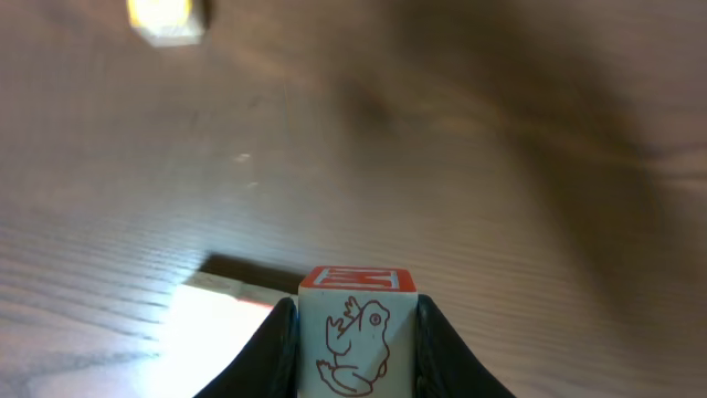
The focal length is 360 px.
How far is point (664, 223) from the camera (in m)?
0.285
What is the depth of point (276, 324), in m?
0.077
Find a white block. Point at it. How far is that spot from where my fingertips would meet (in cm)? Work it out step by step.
Where the fingertips would meet: at (349, 329), depth: about 9.5 cm
White block: at (357, 300), depth: about 8.2 cm
Forward = object depth - fingertip depth = 8.2 - 9.5 = -1.3 cm
Right of the fingertips: about 0.2 cm
Down from the fingertips: about -1.1 cm
Distance = sqrt(forward^2 + right^2 + down^2) = sqrt((-1.3)^2 + 0.2^2 + (-1.1)^2) = 1.7 cm
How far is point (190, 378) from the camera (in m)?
0.238
